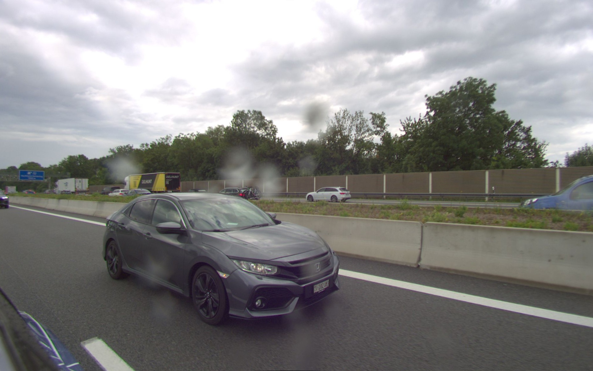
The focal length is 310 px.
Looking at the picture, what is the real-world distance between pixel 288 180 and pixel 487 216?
37820 mm

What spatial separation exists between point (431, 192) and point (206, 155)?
46872 millimetres

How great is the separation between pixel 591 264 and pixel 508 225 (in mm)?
1377

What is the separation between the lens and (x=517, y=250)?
4.76m

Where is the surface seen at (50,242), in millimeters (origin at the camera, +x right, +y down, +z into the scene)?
(-6954, 1625, 8879)

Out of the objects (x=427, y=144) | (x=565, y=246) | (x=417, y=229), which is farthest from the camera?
(x=427, y=144)

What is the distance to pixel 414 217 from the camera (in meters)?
7.09

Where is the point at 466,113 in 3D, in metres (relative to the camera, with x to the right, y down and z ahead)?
(19.23, -7.61, 34.02)

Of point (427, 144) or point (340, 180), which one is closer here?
point (427, 144)

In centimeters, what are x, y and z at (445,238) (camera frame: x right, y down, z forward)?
(270, 92, 543)

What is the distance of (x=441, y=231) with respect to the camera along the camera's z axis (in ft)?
18.0

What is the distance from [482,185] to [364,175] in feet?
51.4

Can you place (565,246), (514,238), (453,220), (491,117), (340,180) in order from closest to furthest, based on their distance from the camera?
(565,246) → (514,238) → (453,220) → (491,117) → (340,180)

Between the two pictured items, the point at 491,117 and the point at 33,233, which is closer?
the point at 33,233

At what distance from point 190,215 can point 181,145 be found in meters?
66.5

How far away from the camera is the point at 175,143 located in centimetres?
6656

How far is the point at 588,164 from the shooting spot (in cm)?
2608

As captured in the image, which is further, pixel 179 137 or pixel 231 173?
pixel 179 137

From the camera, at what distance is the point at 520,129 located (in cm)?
3365

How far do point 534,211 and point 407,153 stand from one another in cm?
3611

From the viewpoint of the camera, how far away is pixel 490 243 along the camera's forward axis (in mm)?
4997

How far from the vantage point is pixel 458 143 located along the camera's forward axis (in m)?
32.8

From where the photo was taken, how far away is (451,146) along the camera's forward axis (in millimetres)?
31869
